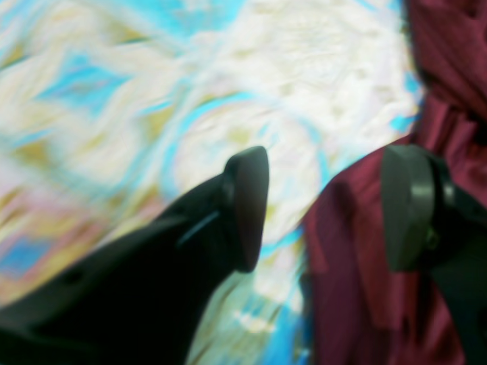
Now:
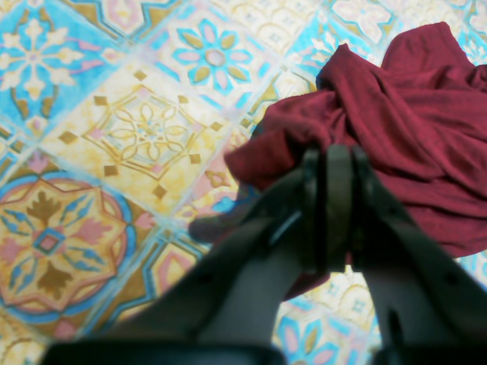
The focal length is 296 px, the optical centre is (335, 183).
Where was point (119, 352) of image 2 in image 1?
on the gripper
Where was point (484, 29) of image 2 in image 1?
out of view
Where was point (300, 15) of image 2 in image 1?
out of view
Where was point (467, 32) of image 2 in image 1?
out of view
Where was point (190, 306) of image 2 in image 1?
on the gripper
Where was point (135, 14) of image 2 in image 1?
out of view
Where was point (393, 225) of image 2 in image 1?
on the gripper
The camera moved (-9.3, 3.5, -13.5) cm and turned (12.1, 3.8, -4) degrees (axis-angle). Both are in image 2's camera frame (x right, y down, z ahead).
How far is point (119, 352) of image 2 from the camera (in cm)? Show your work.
Match in image 1: it moves with the camera, so can't triangulate
Estimated depth ≈ 3.9 cm
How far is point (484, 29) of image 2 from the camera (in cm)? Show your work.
Match in image 1: out of view, so can't triangulate
Estimated depth ≈ 44.6 cm
